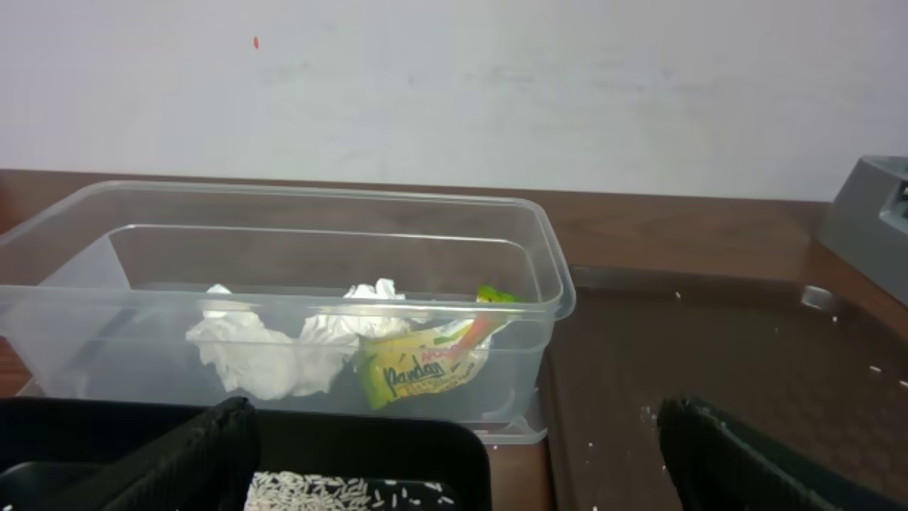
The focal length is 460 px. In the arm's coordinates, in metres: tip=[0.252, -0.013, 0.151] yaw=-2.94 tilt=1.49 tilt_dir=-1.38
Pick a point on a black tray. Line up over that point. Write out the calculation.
Black tray: pixel (355, 435)
Spot straight below the gripper: below the image
Offset right in the image ≈ -0.043 m
Offset up in the image ≈ 0.098 m
Image right, in the arm's axes = (cos(yaw), sin(yaw)) = (cos(-2.94), sin(-2.94)) = (-0.980, -0.200)
Image up, in the arm's axes = (-sin(yaw), cos(yaw)) = (0.200, -0.980)
Move = offset right × image right + offset up × image up = -0.043 × (-0.980, -0.200) + 0.098 × (0.200, -0.980) = (0.062, -0.087) m
Goal = tip + move = (0.252, -0.013) + (0.062, -0.087) = (0.314, -0.100) m
Length of the move = √(0.062² + (-0.087)²) = 0.107 m
Lined up before the move (within 0.02 m)? 0.107 ≥ 0.02, so no
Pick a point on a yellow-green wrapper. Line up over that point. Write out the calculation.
Yellow-green wrapper: pixel (419, 361)
Spot straight below the gripper: below the image
Offset right in the image ≈ -0.012 m
Offset up in the image ≈ 0.121 m
Image right, in the arm's axes = (cos(yaw), sin(yaw)) = (cos(-2.94), sin(-2.94)) = (-0.980, -0.200)
Image up, in the arm's axes = (-sin(yaw), cos(yaw)) = (0.200, -0.980)
Move = offset right × image right + offset up × image up = -0.012 × (-0.980, -0.200) + 0.121 × (0.200, -0.980) = (0.036, -0.116) m
Goal = tip + move = (0.252, -0.013) + (0.036, -0.116) = (0.288, -0.129) m
Length of the move = √(0.036² + (-0.116)²) = 0.121 m
Lined up before the move (within 0.02 m)? 0.121 ≥ 0.02, so no
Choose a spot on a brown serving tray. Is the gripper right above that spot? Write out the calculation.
Brown serving tray: pixel (681, 354)
Spot straight below the gripper: below the image
Offset right in the image ≈ 0.188 m
Offset up in the image ≈ 0.202 m
Image right, in the arm's axes = (cos(yaw), sin(yaw)) = (cos(-2.94), sin(-2.94)) = (-0.980, -0.200)
Image up, in the arm's axes = (-sin(yaw), cos(yaw)) = (0.200, -0.980)
Move = offset right × image right + offset up × image up = 0.188 × (-0.980, -0.200) + 0.202 × (0.200, -0.980) = (-0.144, -0.236) m
Goal = tip + move = (0.252, -0.013) + (-0.144, -0.236) = (0.108, -0.249) m
Length of the move = √((-0.144)² + (-0.236)²) = 0.276 m
Lined up (within 0.02 m)? 0.276 ≥ 0.02, so no
